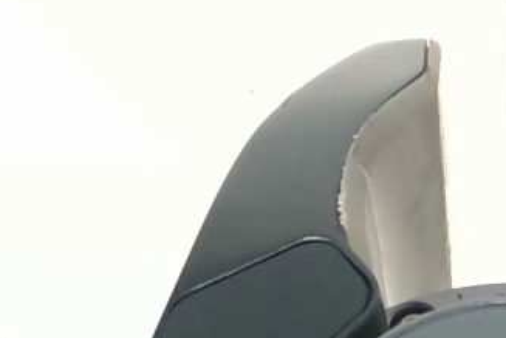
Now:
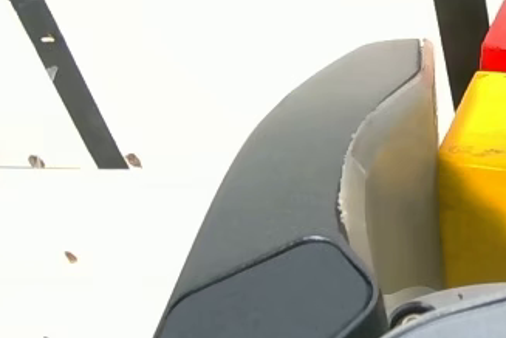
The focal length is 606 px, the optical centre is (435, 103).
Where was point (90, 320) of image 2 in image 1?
out of view
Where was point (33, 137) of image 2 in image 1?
out of view
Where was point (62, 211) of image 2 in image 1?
out of view
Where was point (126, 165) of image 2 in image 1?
out of view
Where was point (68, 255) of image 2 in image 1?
out of view
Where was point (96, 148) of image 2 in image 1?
out of view
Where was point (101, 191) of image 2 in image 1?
out of view
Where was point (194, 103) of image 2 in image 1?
out of view
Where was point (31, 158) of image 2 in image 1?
out of view
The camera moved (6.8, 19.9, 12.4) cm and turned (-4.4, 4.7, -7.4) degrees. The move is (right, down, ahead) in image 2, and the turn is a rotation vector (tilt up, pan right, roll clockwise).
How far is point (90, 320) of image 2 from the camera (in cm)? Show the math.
Match in image 1: out of view, so can't triangulate
Depth by eye ≈ 37.2 cm
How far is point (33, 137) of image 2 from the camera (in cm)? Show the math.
Match in image 1: out of view, so can't triangulate
Depth by eye ≈ 30.0 cm
